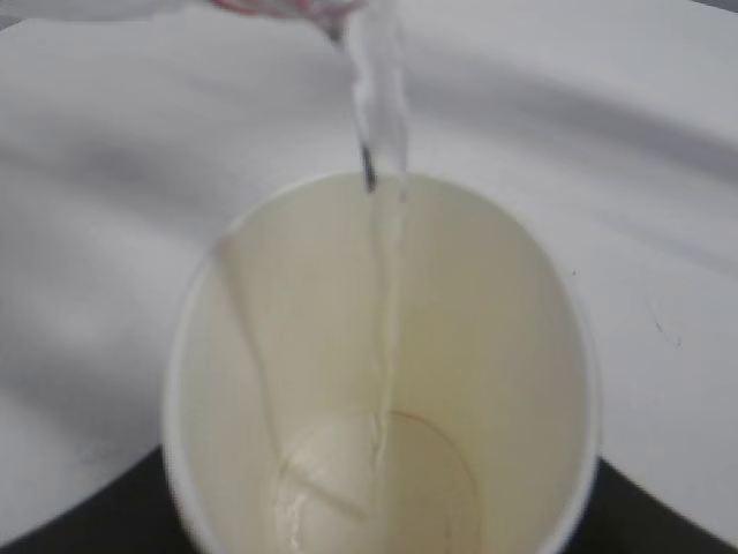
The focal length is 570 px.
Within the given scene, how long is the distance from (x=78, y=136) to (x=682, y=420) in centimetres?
34.7

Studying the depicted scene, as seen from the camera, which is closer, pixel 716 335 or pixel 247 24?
pixel 716 335

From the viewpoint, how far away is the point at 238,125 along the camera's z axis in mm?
358

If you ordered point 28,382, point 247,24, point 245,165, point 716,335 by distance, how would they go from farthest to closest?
point 247,24 > point 245,165 > point 716,335 > point 28,382

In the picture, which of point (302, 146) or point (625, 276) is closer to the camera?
point (625, 276)

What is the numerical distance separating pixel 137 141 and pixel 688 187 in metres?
0.333

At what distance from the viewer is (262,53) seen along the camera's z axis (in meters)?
0.421

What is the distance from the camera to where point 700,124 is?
400mm

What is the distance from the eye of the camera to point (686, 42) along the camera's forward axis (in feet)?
1.619

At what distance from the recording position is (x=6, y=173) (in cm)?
31.1

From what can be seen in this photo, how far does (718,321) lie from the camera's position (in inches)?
10.89

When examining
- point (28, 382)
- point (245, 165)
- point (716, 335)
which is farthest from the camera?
point (245, 165)

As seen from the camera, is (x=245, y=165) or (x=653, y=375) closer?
(x=653, y=375)

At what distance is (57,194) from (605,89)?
1.226 ft

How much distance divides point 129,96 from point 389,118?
169 mm

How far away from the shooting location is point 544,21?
500 millimetres

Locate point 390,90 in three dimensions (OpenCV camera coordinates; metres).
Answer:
(0.015, -0.116, 0.395)

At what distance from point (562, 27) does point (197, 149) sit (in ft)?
1.108

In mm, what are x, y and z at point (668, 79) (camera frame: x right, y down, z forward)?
(232, -139, 444)

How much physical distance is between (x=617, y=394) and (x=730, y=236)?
0.463ft

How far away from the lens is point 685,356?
0.857ft

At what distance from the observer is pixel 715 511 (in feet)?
0.698

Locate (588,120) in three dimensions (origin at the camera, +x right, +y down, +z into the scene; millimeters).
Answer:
(151, -95, 393)
